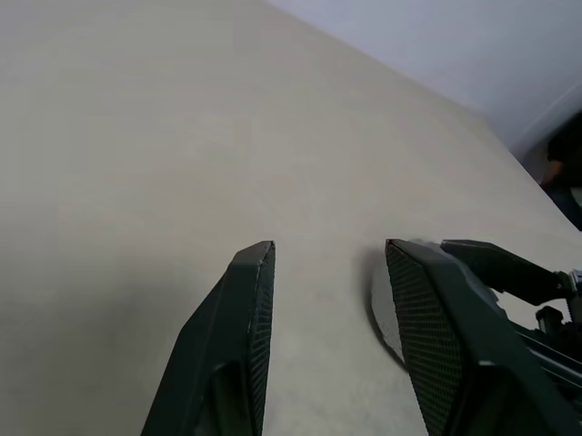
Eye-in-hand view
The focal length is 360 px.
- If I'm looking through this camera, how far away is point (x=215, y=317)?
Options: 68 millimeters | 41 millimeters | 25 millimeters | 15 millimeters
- 68 millimeters
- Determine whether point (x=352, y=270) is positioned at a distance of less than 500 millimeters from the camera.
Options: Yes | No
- Yes
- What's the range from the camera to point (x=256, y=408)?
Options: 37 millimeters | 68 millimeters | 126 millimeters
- 68 millimeters
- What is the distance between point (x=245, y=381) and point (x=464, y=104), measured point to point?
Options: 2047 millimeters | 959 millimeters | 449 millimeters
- 959 millimeters
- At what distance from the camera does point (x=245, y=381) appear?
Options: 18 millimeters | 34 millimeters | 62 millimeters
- 62 millimeters
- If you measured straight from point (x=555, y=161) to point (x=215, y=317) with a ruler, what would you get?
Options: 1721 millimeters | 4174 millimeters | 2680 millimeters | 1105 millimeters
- 1105 millimeters
